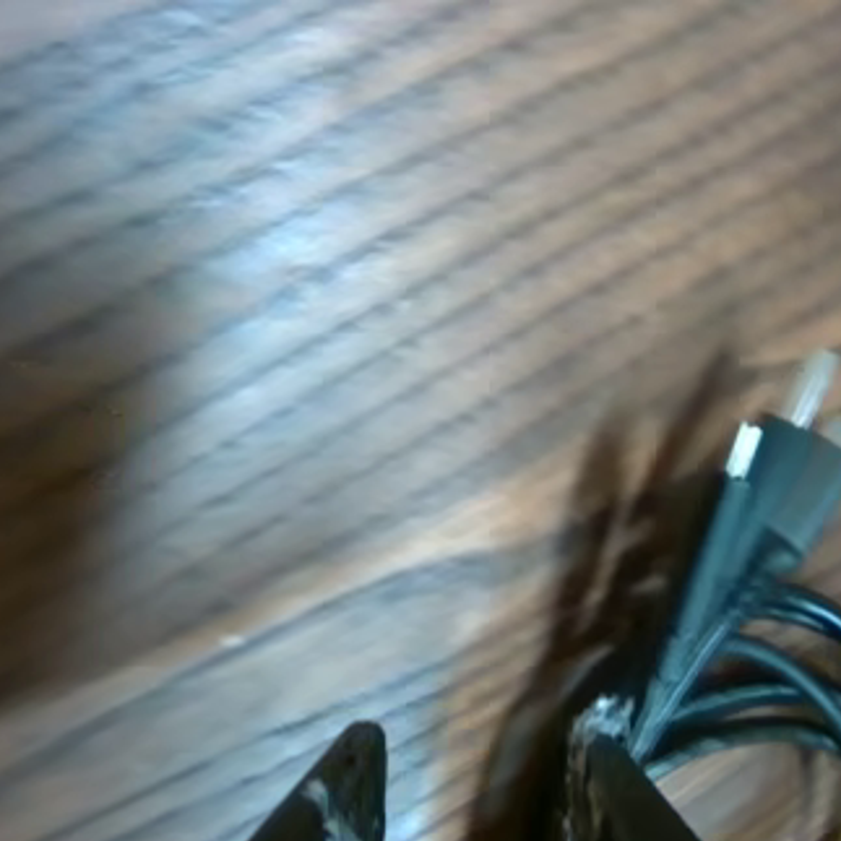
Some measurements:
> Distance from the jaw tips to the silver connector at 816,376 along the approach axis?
7.1 cm
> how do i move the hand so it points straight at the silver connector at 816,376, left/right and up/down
5.8 cm right; 2.1 cm up
